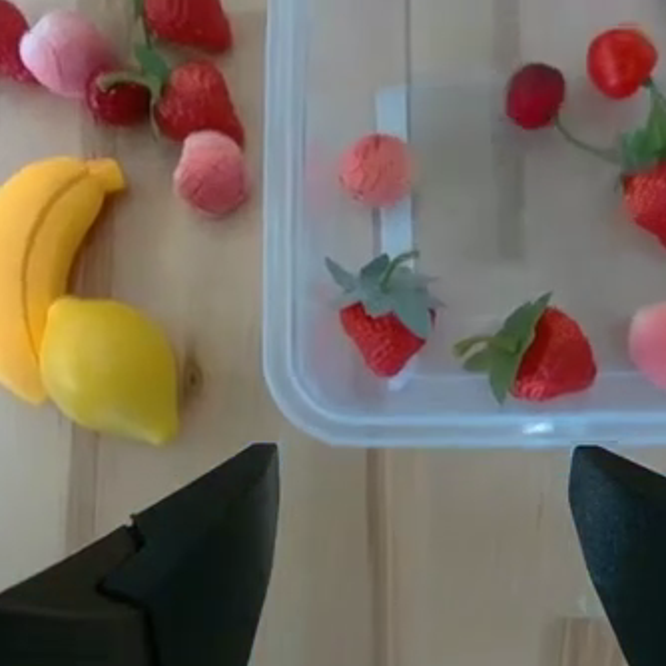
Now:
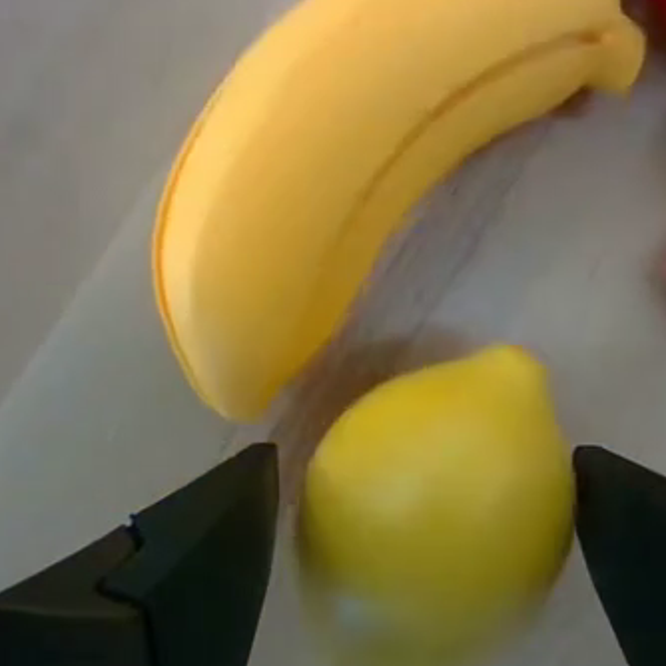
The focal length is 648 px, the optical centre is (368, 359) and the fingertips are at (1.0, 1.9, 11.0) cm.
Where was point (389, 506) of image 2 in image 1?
[68, 383]
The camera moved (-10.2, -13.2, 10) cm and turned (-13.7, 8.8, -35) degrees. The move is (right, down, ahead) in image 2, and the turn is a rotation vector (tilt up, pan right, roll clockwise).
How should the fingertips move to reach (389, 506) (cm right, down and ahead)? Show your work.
In image 1: (68, 383)
Lens distortion: small
Corrected for the turn = (68, 383) rotated by (13.7, -8.8, 35) degrees = (19, -7)
Parallax in y = -7 − 506 = -513 px
Pixels from centre = -7 − 359 = -366 px
Depth = (focal length × move down − pixels from centre × move ahead) / parallax = (648 × (-13.2) − (-366) × 10) / (-513) = (-8553.6 − (-3660)) / (-513) = -4893.6 / (-513) = 9.5 cm
Right of the camera = (x − centre x) × depth / focal length = (389 − 368) × 9.5 / 648 = 0.3 cm
Down from the camera = (y − centre y) × depth / focal length = (506 − 359) × 9.5 / 648 = 2.2 cm
From the fingertips = (right, down, depth) − fingertips = (0.3, 2.2, 9.5) − (1.0, 1.9, 11.0) = (-0.7, 0.3, -1.5) cm
Between the fingers? yes
